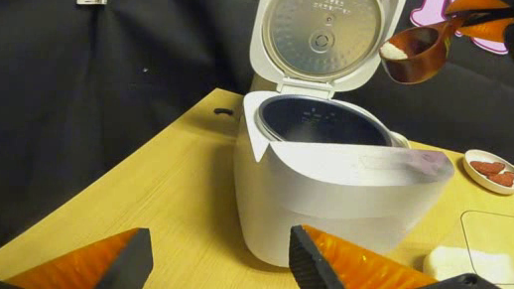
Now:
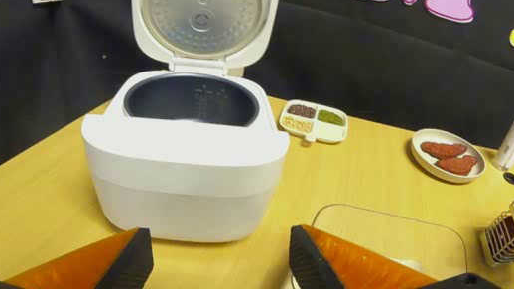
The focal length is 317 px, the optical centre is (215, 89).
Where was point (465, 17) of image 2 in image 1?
[503, 49]
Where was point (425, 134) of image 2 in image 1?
[472, 154]
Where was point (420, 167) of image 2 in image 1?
[474, 181]
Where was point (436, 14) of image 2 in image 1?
[479, 46]
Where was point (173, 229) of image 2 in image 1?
hidden
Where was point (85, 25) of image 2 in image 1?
[129, 34]
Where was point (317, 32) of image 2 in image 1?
hidden
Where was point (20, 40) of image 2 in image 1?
[57, 44]
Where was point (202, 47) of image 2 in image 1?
[314, 69]
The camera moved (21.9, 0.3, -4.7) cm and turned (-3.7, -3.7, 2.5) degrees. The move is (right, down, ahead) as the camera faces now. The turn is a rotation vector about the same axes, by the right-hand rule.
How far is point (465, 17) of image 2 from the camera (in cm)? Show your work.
Same point in image 1: (503, 49)
Lens distortion: too large to triangulate
Depth by eye ≈ 62.0 cm
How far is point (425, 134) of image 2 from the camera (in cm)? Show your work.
Same point in image 1: (472, 154)
Lens distortion: too large to triangulate
Depth by eye ≈ 65.8 cm
